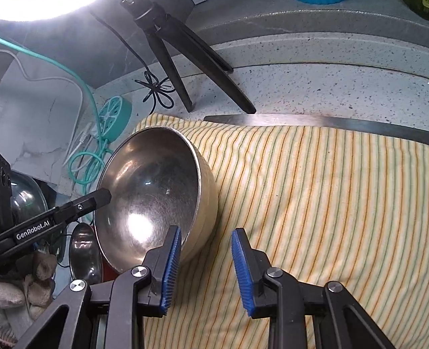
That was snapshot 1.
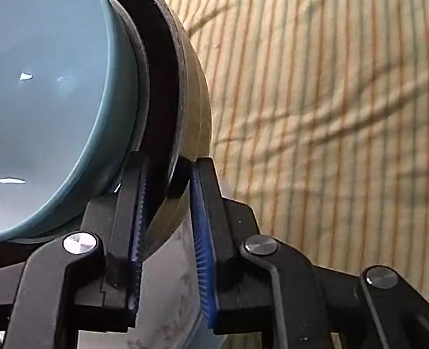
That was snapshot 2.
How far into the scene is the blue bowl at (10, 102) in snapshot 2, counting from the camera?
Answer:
approx. 14.5 cm
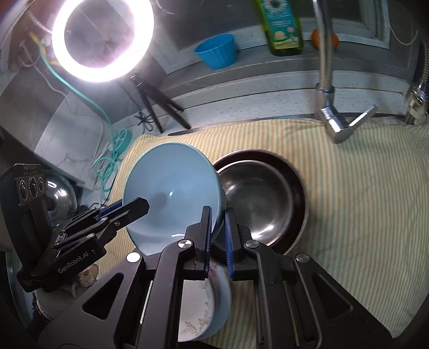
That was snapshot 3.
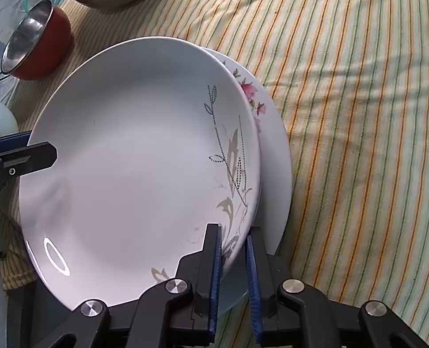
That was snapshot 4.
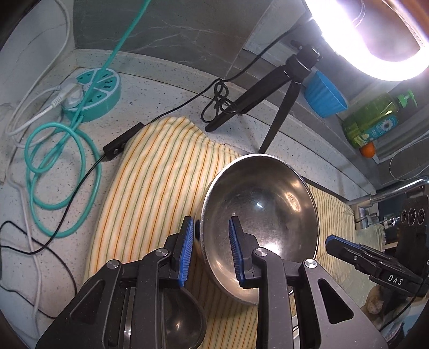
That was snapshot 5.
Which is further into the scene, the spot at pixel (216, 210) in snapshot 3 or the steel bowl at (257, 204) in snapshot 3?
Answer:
the steel bowl at (257, 204) in snapshot 3
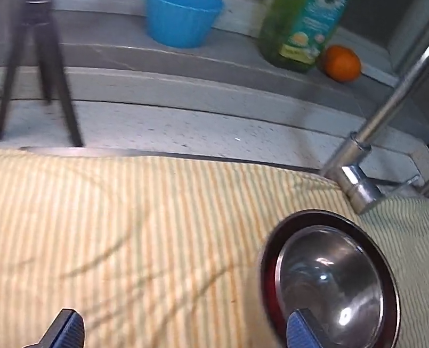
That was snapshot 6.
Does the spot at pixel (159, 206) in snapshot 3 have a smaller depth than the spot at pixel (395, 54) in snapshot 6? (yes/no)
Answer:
yes
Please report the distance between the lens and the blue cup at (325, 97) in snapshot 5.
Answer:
approx. 25.4 cm
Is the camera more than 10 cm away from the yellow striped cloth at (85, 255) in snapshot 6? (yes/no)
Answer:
yes
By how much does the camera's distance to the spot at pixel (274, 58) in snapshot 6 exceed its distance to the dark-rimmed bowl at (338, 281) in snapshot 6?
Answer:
approx. 20.7 cm
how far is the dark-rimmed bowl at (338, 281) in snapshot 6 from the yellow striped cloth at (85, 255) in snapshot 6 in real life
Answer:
approx. 22.2 cm
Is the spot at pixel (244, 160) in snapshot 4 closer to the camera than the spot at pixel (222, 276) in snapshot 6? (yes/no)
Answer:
yes
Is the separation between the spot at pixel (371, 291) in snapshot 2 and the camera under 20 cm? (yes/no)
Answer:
yes
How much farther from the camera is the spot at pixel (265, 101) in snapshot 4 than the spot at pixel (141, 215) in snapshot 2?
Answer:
5.8 cm
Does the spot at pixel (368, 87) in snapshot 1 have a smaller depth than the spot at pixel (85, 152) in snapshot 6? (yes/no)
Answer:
yes
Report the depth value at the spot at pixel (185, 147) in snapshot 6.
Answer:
approx. 42.9 cm
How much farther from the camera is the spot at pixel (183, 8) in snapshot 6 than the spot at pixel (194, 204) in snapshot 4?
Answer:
21.6 cm
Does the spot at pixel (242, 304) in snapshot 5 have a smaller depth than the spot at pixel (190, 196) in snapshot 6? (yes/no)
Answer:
yes
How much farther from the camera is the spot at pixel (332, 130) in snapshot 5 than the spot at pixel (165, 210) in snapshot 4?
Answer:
15.6 cm
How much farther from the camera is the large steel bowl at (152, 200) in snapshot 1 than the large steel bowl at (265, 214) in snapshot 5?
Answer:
3.9 cm
